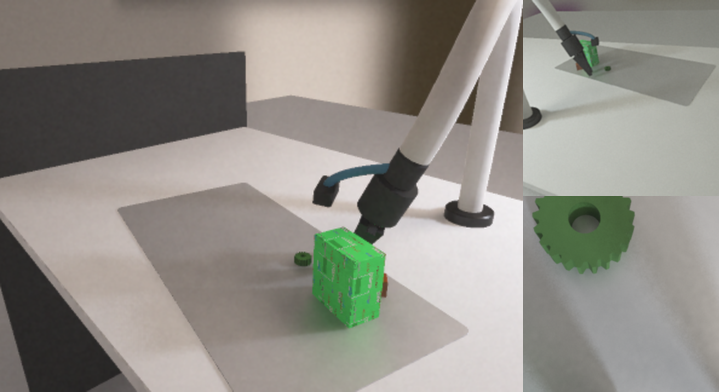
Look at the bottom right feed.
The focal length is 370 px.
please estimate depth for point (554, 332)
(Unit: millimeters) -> 114 mm
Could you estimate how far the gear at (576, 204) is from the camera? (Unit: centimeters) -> 11 cm
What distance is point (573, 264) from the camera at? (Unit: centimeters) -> 11 cm
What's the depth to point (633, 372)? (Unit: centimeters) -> 11 cm
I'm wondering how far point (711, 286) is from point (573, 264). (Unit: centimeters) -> 4 cm
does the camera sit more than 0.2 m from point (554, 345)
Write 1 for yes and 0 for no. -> 0
